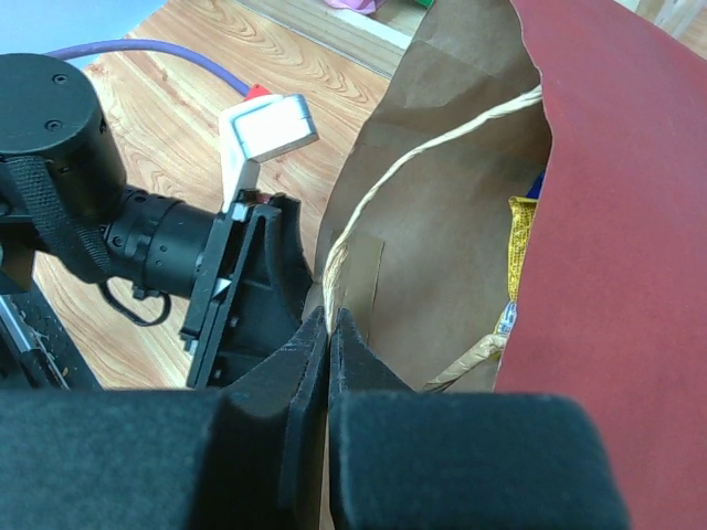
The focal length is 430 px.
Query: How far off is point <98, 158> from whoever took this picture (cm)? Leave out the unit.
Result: 20.3
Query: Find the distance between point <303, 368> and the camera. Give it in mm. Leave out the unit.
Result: 90
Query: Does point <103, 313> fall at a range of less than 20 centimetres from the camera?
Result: no
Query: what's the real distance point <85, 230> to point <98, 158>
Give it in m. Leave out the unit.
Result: 0.043
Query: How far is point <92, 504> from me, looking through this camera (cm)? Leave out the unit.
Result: 2.8
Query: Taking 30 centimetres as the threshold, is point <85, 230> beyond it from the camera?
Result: no
